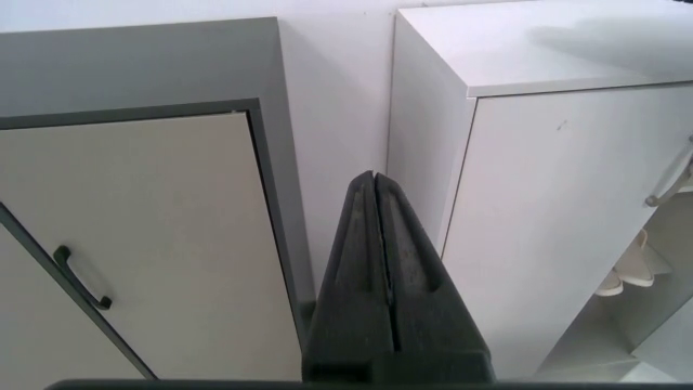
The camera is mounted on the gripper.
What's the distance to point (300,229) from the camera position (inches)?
25.9 in
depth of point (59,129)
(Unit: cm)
31.5 cm
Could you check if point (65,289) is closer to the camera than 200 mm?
no
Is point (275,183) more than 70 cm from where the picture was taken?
no
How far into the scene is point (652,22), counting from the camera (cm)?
48.4 cm
